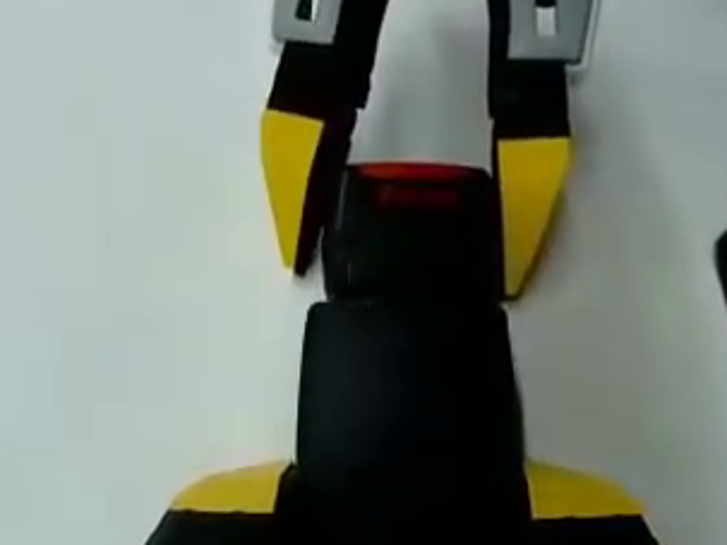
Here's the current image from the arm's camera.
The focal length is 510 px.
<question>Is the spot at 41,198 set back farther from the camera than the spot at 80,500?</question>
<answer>yes</answer>
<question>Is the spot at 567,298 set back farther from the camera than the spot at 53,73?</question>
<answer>no</answer>
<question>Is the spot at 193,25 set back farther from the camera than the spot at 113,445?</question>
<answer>yes</answer>
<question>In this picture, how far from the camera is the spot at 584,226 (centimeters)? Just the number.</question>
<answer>16.9</answer>
